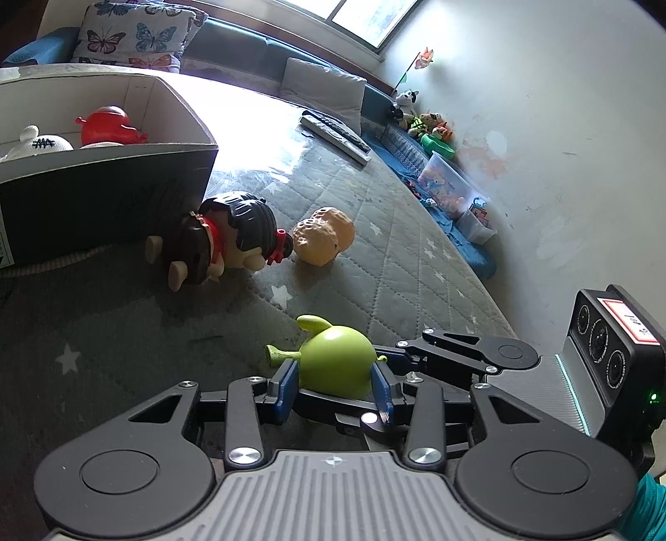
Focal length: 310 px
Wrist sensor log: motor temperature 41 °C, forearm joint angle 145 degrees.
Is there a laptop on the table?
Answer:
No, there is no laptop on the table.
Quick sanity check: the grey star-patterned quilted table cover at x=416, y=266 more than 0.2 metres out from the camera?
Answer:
yes
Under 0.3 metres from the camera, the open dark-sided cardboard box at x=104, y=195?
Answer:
yes
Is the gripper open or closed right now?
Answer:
The gripper is open, with its fingertips apart.
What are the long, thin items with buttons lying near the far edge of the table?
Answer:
Remote controls.
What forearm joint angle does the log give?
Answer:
The forearm joint angle is 145 degrees.
